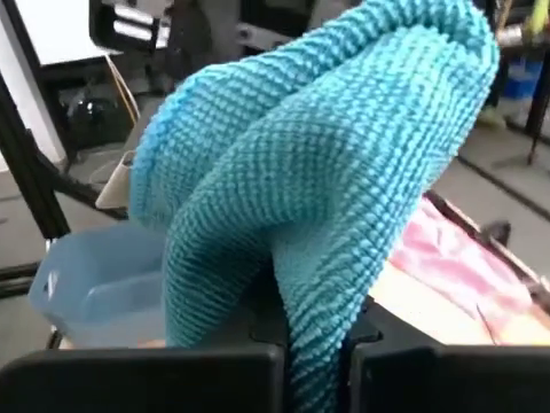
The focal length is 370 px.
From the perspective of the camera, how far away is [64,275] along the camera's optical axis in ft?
1.948

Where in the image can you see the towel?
(308,327)

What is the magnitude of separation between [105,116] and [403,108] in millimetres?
3648

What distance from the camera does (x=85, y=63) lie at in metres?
3.032

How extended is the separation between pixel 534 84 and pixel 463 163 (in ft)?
4.427

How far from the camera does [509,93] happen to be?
3.530 m

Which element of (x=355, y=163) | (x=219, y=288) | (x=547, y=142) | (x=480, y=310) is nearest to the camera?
(x=355, y=163)

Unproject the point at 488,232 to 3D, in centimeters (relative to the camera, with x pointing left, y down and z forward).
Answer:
(-38.4, 4.7, 67.7)

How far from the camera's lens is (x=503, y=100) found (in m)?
3.626

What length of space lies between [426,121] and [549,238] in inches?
95.46

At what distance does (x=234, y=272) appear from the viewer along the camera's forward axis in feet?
0.295

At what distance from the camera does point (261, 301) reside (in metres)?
0.074

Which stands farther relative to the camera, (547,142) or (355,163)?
(547,142)

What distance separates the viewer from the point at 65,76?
3.059 metres

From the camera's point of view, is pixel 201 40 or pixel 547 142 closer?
pixel 201 40

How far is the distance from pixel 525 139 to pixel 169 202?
360.5 centimetres

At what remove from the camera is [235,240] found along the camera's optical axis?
0.085 m

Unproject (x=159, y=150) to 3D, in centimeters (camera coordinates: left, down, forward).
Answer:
(2.9, -1.4, 9.4)
